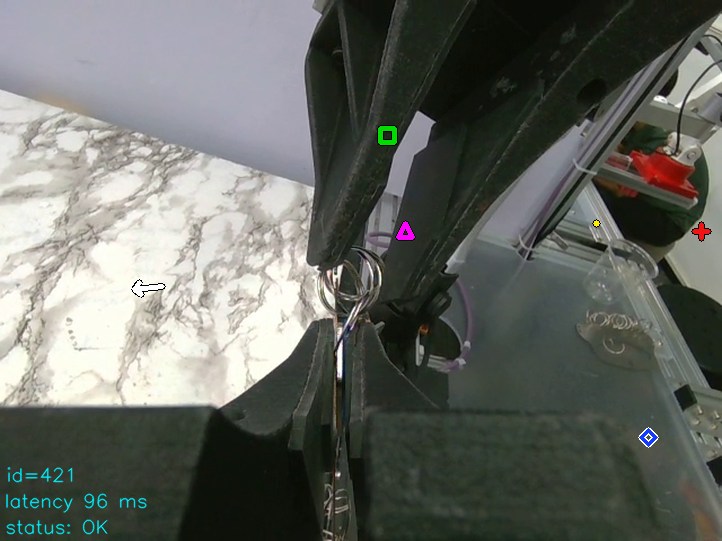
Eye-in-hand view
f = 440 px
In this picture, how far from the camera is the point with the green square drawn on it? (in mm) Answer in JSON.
{"estimate_mm": 114}
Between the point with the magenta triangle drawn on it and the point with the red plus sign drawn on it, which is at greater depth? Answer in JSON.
{"estimate": "point with the red plus sign drawn on it"}
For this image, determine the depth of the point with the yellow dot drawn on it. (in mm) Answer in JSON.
{"estimate_mm": 988}
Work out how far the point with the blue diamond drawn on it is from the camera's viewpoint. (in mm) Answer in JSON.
{"estimate_mm": 597}
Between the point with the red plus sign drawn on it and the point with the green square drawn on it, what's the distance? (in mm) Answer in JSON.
{"estimate_mm": 3106}
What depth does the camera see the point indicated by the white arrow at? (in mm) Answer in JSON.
{"estimate_mm": 508}
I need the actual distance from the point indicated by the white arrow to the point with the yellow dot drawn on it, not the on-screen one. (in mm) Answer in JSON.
{"estimate_mm": 931}
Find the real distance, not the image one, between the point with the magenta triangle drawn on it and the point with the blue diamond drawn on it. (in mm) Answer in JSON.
{"estimate_mm": 632}
